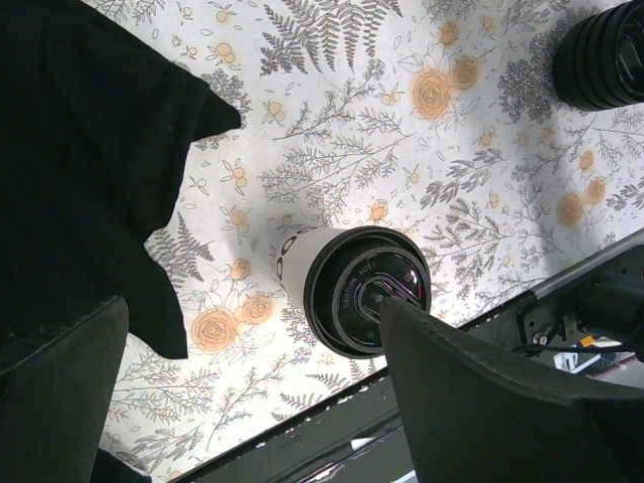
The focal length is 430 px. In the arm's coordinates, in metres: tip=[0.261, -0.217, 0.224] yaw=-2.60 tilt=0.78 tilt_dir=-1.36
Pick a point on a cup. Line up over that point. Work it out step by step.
Cup: at (343, 269)
Spot straight below the gripper: (176, 232)
Offset right in the picture ≈ 0.084 m
Offset up in the picture ≈ -0.011 m
Picture right, in the arm's axes = (cos(yaw), sin(yaw)) = (cos(-2.60), sin(-2.60)) = (-0.857, -0.516)
Picture up, in the arm's axes = (-sin(yaw), cos(yaw)) = (0.516, -0.857)
Move = offset right × picture right + offset up × picture up = 0.084 × (-0.857, -0.516) + (-0.011) × (0.516, -0.857) = (-0.078, -0.034) m
Goal = tip + move = (0.261, -0.217) + (-0.078, -0.034) = (0.183, -0.251) m
Length of the move = √((-0.078)² + (-0.034)²) = 0.085 m
Lined up already (within 0.02 m)? 0.085 ≥ 0.02, so no
